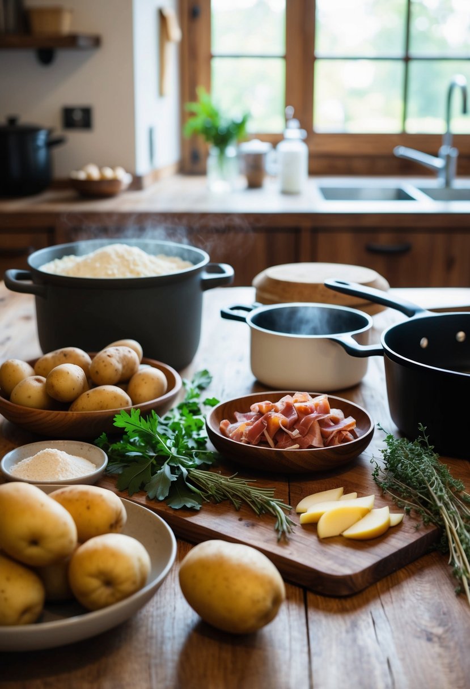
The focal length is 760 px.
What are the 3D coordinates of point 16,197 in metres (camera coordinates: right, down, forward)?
(-0.91, -0.61, 3.13)

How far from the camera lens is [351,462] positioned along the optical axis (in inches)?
41.7

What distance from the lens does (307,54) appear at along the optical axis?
3.76 meters

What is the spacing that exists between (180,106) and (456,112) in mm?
1403

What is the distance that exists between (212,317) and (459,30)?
265cm

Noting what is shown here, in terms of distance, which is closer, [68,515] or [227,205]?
[68,515]

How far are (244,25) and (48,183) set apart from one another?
1.34m

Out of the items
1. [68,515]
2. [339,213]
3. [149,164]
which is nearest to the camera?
[68,515]

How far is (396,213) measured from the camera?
2.83m

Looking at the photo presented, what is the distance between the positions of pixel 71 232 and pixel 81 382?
192 cm

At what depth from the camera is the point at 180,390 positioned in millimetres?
1354

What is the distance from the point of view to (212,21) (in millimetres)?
3752

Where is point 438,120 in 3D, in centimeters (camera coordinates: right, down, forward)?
(104, -114, 385)

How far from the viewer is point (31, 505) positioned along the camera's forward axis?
2.24 feet

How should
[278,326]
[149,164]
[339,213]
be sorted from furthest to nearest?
[149,164], [339,213], [278,326]

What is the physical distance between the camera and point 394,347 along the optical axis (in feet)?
3.92

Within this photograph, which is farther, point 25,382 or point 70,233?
point 70,233

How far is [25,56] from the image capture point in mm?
3230

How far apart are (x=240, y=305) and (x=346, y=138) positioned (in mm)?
2676

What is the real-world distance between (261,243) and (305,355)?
167 cm

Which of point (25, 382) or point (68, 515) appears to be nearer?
point (68, 515)

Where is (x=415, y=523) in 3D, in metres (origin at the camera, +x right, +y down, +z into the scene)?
(0.21, 0.21, 0.89)

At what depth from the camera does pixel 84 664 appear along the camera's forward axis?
69 centimetres
